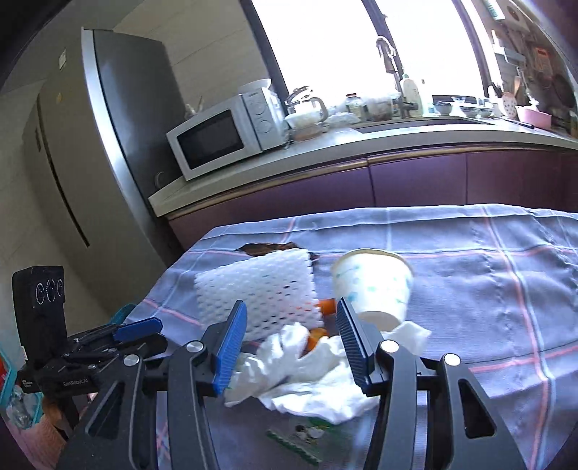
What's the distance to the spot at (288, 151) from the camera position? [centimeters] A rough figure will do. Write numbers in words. Sixty-eight centimetres
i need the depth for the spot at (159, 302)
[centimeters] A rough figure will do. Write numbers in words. Thirty-three centimetres
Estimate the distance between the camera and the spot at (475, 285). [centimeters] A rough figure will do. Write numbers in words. Eighteen centimetres
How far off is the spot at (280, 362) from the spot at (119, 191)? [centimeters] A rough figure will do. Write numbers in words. Eighty centimetres
